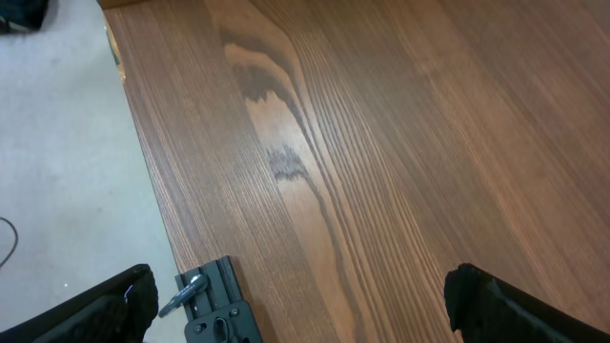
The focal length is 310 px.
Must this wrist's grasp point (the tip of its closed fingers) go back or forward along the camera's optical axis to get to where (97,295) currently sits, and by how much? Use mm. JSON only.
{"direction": "back", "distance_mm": 23}

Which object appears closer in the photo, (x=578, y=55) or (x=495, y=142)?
(x=495, y=142)

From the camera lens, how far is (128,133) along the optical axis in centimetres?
119.8

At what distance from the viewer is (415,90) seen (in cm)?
47.0

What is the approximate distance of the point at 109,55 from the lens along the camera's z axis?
1298mm

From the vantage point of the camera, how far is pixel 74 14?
134.4 cm

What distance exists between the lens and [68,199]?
1099mm

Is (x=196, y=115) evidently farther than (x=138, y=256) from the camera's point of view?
No

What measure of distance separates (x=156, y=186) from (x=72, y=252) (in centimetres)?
93.3

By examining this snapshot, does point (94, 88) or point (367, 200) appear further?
point (94, 88)

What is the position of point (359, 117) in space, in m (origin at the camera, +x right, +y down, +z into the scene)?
(0.078, -0.079, 0.446)

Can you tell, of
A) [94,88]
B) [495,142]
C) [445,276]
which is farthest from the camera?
[94,88]

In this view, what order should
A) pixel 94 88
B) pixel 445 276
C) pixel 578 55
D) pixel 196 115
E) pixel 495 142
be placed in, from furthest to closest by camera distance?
1. pixel 94 88
2. pixel 578 55
3. pixel 495 142
4. pixel 196 115
5. pixel 445 276

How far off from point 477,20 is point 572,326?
60.8cm

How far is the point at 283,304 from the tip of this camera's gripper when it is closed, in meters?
0.291

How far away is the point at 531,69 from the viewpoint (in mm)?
508

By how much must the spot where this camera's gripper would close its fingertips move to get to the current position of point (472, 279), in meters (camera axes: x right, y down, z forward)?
(0.047, -0.004, -0.011)

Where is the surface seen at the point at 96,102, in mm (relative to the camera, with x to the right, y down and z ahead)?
(-835, -280, 1227)

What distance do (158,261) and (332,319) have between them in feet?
2.942

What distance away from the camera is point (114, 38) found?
0.447 metres

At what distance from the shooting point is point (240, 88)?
44.2 centimetres

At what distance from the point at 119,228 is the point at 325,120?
38.59 inches

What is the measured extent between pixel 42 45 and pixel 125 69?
1260 millimetres

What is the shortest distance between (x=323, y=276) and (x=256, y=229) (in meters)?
0.100

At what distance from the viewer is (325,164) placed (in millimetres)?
418

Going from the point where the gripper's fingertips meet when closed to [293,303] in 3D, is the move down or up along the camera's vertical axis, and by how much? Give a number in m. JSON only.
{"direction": "down", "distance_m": 0.119}

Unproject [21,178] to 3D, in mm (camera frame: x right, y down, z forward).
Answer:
(-1026, 22, 1106)
